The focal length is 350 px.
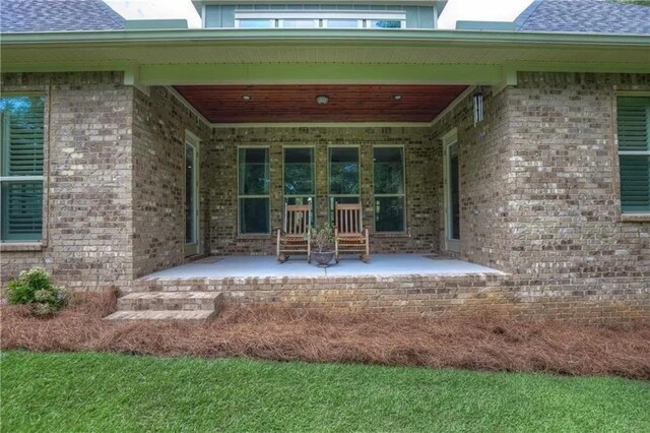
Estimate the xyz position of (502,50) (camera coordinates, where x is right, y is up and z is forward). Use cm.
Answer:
(201, 189, 400)

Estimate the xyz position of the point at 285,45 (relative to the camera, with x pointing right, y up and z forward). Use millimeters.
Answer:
(-430, 1881, 3871)

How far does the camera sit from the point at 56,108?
4.25 meters

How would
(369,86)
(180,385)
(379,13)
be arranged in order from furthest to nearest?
1. (379,13)
2. (369,86)
3. (180,385)

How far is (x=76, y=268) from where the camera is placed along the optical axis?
4.22 m

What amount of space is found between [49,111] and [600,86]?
6.78 metres

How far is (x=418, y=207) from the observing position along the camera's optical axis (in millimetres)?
7453

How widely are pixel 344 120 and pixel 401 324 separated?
180 inches

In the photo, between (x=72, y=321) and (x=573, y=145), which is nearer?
(x=72, y=321)

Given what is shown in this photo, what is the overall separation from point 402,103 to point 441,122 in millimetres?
1164

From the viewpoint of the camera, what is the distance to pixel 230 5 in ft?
22.5

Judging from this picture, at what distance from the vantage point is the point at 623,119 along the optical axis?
452 cm

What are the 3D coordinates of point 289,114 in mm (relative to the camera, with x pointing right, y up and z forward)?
(-671, 1955, 6746)

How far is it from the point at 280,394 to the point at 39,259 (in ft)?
11.9

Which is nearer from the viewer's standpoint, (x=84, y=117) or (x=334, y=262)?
(x=84, y=117)

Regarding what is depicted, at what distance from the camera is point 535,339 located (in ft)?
11.9

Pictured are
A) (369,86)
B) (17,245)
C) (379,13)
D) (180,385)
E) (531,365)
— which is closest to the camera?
(180,385)

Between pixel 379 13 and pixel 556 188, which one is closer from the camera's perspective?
pixel 556 188

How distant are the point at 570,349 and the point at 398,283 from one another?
1747 mm

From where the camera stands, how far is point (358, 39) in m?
3.76

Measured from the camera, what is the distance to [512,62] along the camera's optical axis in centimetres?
425

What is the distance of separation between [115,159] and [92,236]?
0.96m

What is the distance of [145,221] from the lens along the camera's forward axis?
4539mm
